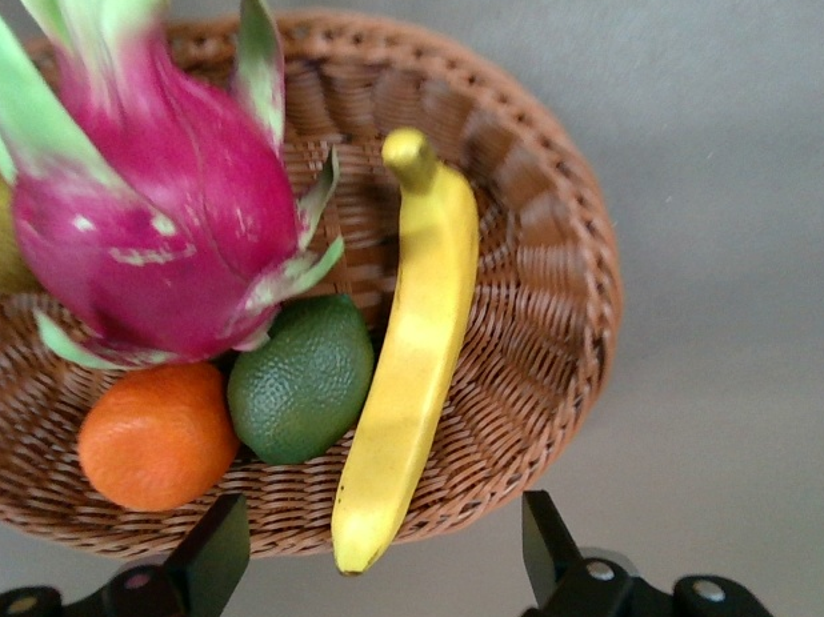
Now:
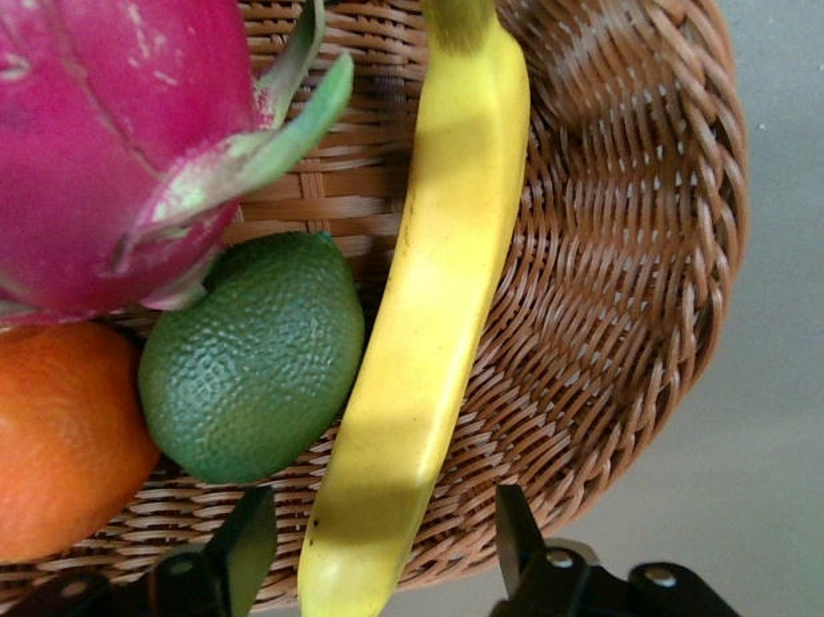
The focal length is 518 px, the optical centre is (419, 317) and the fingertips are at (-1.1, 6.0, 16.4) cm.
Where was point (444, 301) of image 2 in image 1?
[424, 340]
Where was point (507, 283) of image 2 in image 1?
[479, 321]
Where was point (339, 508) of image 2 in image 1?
[356, 479]
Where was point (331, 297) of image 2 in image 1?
[349, 339]
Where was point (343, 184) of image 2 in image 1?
[359, 257]
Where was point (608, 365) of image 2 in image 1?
[546, 380]
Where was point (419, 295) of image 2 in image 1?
[407, 335]
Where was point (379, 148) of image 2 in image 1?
[382, 233]
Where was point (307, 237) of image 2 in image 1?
[333, 299]
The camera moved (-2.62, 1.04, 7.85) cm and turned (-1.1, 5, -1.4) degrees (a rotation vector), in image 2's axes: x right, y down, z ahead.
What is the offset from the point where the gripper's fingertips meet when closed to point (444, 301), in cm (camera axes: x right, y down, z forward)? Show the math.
Same point in image 1: (424, 340)
Lens distortion: small
Corrected for the turn = (424, 340) rotated by (1.1, -5, 1.4) degrees = (378, 330)
Shift in x = 378 - 444 = -66 px
Pixels from centre = 378 - 419 = -41 px
Depth = (focal length · move right - pixels from centre · move ahead) / shift = (518 · (-2.62) - (-41) · 7.85) / (-66) = (-1357.16 - (-321.85)) / (-66) = -1035.31 / (-66) = 15.7 cm
Right of the camera = (x - centre x) · depth / focal length = (444 - 419) · 15.7 / 518 = 0.8 cm
Down from the camera = (y - centre y) · depth / focal length = (301 - 317) · 15.7 / 518 = -0.5 cm
From the fingertips = (right, down, depth) - fingertips = (0.8, -0.5, 15.7) - (-1.1, 6.0, 16.4) = (1.9, -6.5, -0.7) cm
Between the fingers? no
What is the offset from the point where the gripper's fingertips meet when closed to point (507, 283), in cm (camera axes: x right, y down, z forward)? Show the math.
Same point in image 1: (479, 321)
Lens distortion: small
Corrected for the turn = (479, 321) rotated by (1.1, -5, 1.4) degrees = (434, 312)
Shift in x = 434 - 507 = -73 px
Pixels from centre = 434 - 419 = 15 px
Depth = (focal length · move right - pixels from centre · move ahead) / shift = (518 · (-2.62) - 15 · 7.85) / (-73) = (-1357.16 - 117.75) / (-73) = -1474.91 / (-73) = 20.2 cm
Right of the camera = (x - centre x) · depth / focal length = (507 - 419) · 20.2 / 518 = 3.4 cm
Down from the camera = (y - centre y) · depth / focal length = (283 - 317) · 20.2 / 518 = -1.3 cm
From the fingertips = (right, down, depth) - fingertips = (3.4, -1.3, 20.2) - (-1.1, 6.0, 16.4) = (4.5, -7.3, 3.8) cm
Between the fingers? no
